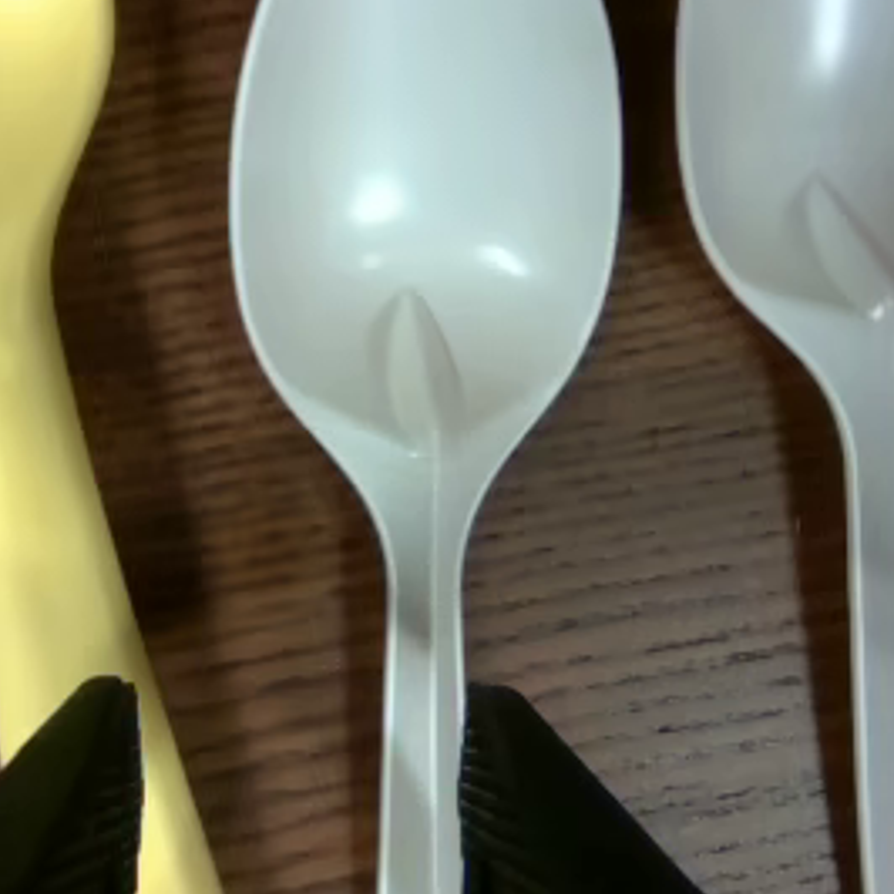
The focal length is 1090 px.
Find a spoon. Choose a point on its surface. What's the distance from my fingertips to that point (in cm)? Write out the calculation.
Where the fingertips would meet: at (296, 732), depth ≈ 9.5 cm
Spoon: at (425, 105), depth ≈ 10.1 cm
Forward = object depth - fingertip depth = 10.1 - 9.5 = 0.6 cm
Right of the fingertips ≈ 1.2 cm
Down from the fingertips ≈ -5.6 cm
Straight-line distance = √(forward² + right² + down²) = √(0.6² + 1.2² + (-5.6)²) = 5.8 cm
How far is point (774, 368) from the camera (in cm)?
12.2
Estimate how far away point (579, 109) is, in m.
0.102
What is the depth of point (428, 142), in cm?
10.2
